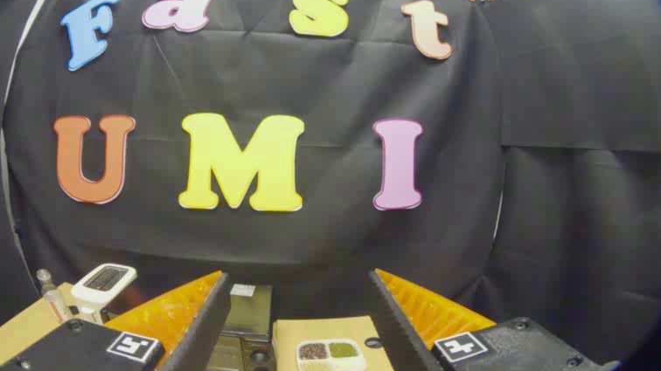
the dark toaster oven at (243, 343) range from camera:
38.8 cm.
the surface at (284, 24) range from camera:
72.3 cm.
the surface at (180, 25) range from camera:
64.7 cm.
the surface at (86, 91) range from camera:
59.7 cm.
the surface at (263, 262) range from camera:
77.6 cm.
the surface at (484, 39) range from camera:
84.8 cm.
